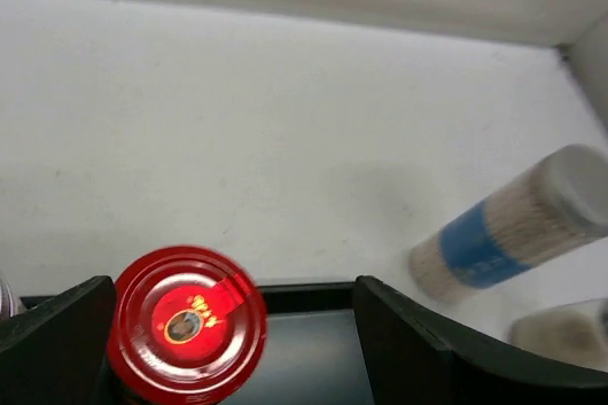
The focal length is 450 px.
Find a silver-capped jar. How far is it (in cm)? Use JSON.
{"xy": [561, 207], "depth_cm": 25.6}
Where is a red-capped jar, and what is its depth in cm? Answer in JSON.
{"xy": [189, 327], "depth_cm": 17.6}
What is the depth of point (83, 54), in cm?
39.0
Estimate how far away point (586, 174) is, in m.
0.262
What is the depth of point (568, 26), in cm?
60.5
